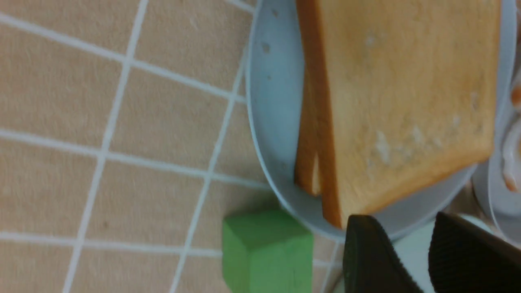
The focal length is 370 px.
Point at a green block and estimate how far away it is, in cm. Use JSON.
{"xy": [266, 239], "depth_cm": 17.4}
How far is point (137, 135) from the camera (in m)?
0.162
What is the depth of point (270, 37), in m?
0.173
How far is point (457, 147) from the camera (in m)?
0.202
